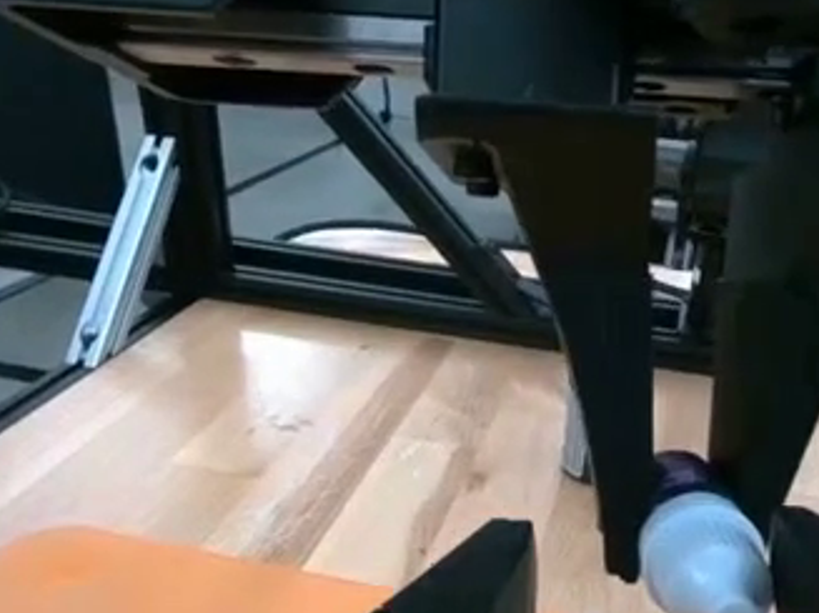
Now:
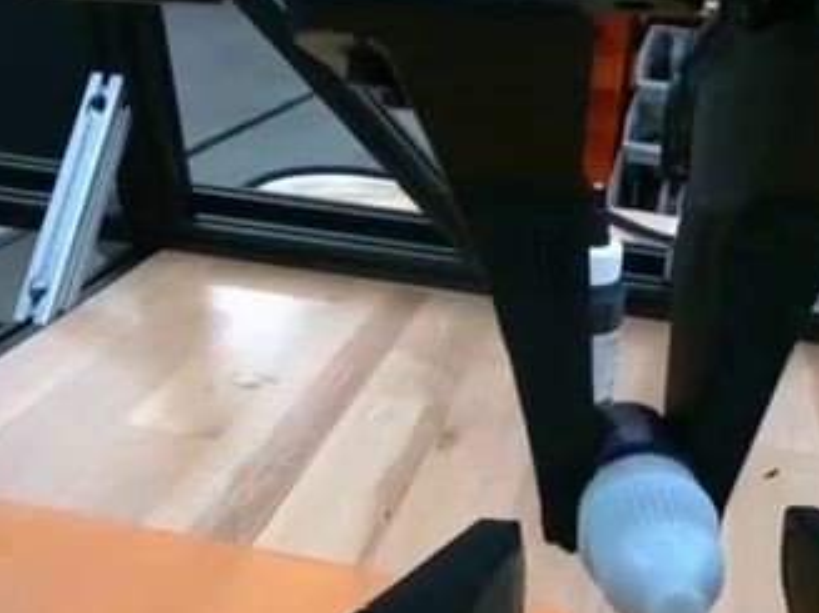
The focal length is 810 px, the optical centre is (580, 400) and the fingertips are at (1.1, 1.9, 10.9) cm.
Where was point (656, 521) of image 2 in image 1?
[714, 546]
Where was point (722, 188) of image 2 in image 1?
[762, 261]
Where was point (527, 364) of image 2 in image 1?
[596, 413]
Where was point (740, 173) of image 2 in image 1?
[777, 248]
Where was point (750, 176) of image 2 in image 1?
[787, 251]
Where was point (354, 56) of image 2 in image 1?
[462, 153]
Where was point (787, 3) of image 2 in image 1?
[815, 110]
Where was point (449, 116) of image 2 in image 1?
[540, 202]
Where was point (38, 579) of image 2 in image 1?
[113, 600]
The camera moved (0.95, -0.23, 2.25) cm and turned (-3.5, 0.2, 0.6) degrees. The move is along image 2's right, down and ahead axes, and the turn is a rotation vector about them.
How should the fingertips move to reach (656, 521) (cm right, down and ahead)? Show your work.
Match in image 1: (714, 546)
Lens distortion: small
Without the rotation = (714, 546) rotated by (3.5, -0.2, -0.6) degrees = (711, 494)
Parallax in x = 711 − 656 = 55 px
Pixels from centre = 711 − 580 = 131 px
Depth = (focal length × move right − pixels from centre × move ahead) / parallax = (810 × 0.95 − 131 × 2.25) / 55 = (769.5 − 294.75) / 55 = 474.75 / 55 = 8.6 cm
Right of the camera = (x − centre x) × depth / focal length = (656 − 580) × 8.6 / 810 = 0.8 cm
Down from the camera = (y − centre y) × depth / focal length = (521 − 400) × 8.6 / 810 = 1.3 cm
Offset = (right, down, depth) − fingertips = (0.8, 1.3, 8.6) − (1.1, 1.9, 10.9) = (-0.3, -0.6, -2.3) cm
Between the fingers? maybe
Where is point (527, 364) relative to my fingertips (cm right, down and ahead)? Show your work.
Match in image 1: (596, 413)
Lens distortion: small
Without the rotation = (596, 413) rotated by (3.5, -0.2, -0.6) degrees = (593, 363)
Parallax in x = 593 − 527 = 66 px
Pixels from centre = 593 − 580 = 13 px
Depth = (focal length × move right − pixels from centre × move ahead) / parallax = (810 × 0.95 − 13 × 2.25) / 66 = (769.5 − 29.25) / 66 = 740.25 / 66 = 11.2 cm
Right of the camera = (x − centre x) × depth / focal length = (527 − 580) × 11.2 / 810 = -0.7 cm
Down from the camera = (y − centre y) × depth / focal length = (364 − 400) × 11.2 / 810 = -0.5 cm
Offset = (right, down, depth) − fingertips = (-0.7, -0.5, 11.2) − (1.1, 1.9, 10.9) = (-1.8, -2.4, 0.3) cm
Between the fingers? no
